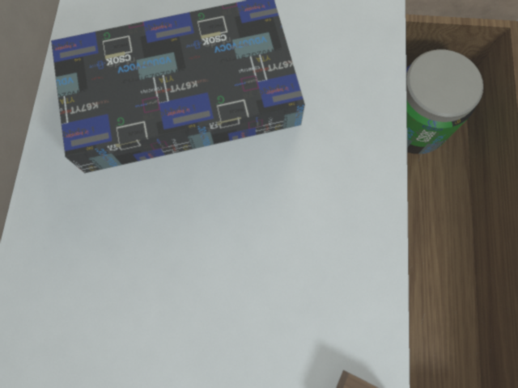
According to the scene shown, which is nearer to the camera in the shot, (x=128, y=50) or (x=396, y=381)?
(x=396, y=381)

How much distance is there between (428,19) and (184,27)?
0.788 ft

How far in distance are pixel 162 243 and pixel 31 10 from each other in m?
0.929

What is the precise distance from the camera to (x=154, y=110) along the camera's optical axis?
0.321 m

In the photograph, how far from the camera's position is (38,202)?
341 millimetres

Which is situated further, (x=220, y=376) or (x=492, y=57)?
(x=492, y=57)

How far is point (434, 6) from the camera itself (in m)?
1.656

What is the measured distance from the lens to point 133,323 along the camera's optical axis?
0.315 metres

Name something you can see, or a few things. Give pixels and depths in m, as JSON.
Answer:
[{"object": "box", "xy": [175, 84], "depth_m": 0.326}]

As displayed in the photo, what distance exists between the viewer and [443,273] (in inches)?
18.05

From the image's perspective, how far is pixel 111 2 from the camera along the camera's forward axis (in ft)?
1.284

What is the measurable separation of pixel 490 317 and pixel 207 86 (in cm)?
33.6

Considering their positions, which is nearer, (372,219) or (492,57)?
(372,219)

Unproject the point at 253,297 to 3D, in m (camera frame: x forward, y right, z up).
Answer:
(0.319, -0.004, -0.074)

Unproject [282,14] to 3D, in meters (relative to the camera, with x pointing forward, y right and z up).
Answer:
(0.386, 0.021, 0.155)

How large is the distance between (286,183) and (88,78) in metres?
0.166

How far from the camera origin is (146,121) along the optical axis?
0.318 meters

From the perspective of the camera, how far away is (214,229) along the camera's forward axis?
33.4cm
